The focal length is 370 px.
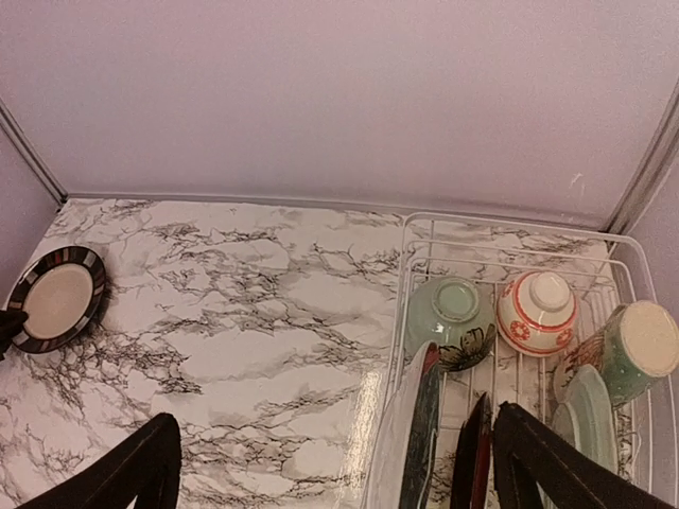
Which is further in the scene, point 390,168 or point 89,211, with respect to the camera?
point 89,211

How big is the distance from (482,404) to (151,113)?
599mm

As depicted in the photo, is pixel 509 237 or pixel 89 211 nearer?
pixel 509 237

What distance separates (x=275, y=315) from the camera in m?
0.477

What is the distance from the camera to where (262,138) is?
524mm

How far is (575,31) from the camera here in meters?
0.289

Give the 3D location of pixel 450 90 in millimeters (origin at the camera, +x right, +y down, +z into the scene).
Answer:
(146, -196, 400)

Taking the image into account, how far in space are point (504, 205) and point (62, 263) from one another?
79.0 cm

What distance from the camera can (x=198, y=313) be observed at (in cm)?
49.3

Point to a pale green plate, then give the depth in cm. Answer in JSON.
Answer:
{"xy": [589, 408], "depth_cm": 20.2}

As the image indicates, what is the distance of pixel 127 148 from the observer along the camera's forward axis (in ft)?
1.939

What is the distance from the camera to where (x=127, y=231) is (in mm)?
615

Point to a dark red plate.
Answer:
[484, 458]

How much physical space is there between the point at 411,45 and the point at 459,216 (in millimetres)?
269

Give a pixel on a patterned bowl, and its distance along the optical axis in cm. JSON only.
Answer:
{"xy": [536, 311], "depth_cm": 35.6}

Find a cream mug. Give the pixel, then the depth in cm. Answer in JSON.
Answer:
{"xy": [637, 350], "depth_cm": 22.3}

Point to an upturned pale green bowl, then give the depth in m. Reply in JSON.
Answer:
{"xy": [451, 308], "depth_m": 0.364}

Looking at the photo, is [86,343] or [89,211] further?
[89,211]

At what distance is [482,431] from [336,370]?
0.217 metres

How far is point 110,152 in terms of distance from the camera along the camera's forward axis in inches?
23.85

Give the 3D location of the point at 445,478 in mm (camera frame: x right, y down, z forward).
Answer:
(124, 245, 329)

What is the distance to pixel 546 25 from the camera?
297 millimetres
